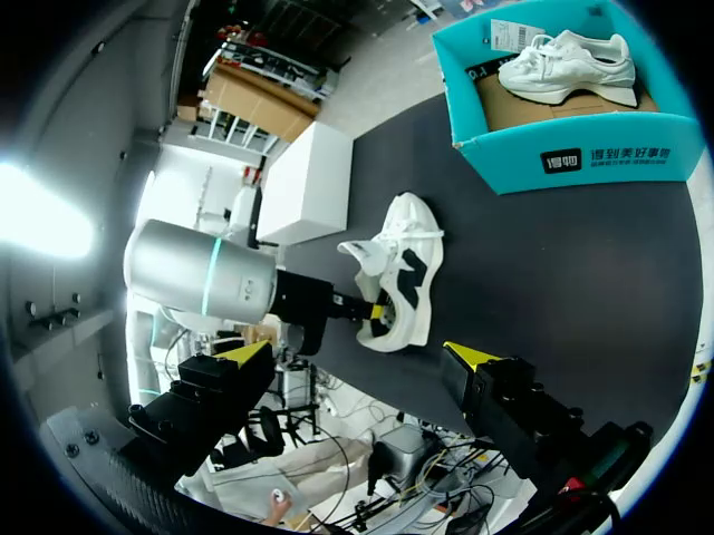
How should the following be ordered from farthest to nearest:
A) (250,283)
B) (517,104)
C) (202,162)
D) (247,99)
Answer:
(202,162), (247,99), (517,104), (250,283)

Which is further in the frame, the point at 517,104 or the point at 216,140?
the point at 216,140

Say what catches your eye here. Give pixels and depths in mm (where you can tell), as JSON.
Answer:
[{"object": "shoe", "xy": [401, 268], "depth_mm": 371}, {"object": "shoebox", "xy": [580, 167]}]

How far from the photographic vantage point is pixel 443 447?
844 mm

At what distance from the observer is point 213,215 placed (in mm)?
3423

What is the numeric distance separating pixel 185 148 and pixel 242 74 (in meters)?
2.38

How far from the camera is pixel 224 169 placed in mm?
4036

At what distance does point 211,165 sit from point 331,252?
15.438 feet

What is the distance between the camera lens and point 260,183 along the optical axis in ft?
14.61

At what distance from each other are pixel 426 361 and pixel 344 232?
39.8 cm

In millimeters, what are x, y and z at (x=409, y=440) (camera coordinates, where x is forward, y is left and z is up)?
(908, -262, -888)

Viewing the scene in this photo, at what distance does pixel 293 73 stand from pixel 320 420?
4249 millimetres

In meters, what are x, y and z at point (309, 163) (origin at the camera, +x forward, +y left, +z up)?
(0.561, 0.123, 0.254)

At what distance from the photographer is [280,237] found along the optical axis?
764mm

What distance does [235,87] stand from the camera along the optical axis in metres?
2.20

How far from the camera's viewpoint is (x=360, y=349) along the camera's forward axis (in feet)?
1.73

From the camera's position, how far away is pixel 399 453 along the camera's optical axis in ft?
2.73
